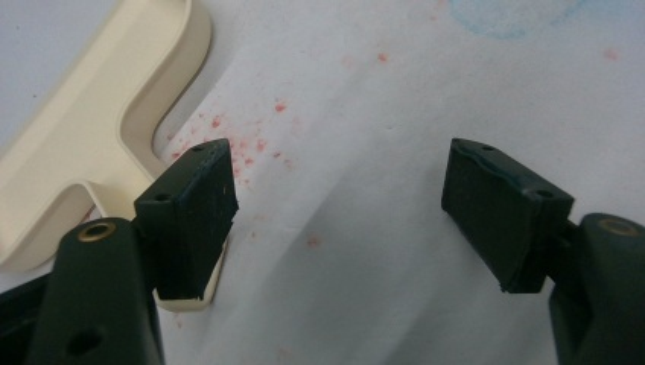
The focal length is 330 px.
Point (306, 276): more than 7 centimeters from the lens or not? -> yes
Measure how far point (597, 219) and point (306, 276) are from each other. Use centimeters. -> 8.2 centimeters
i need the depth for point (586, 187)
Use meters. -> 0.093 meters
